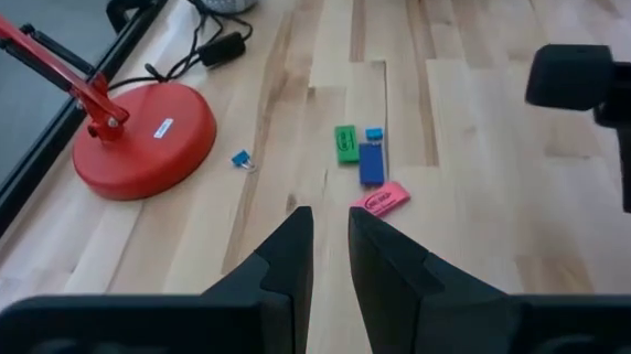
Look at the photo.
Query: How far should you strafe to line up with the small blue clip at [242, 161]? Tell me briefly.
Result: 6.5 cm left, approximately.
Query: What is the remaining forward travel for the fingers to reach the pink eraser at [383, 199]? Tell me briefly.
Result: The pink eraser at [383, 199]: 16.9 cm.
Query: camera to the small blue clip at [242, 161] distance pls
Tell me briefly.
Result: Approximately 34.6 cm.
Query: Operator question: is the pink eraser at [383, 199] to the gripper's left in this view? Reply YES or NO.
Result: NO.
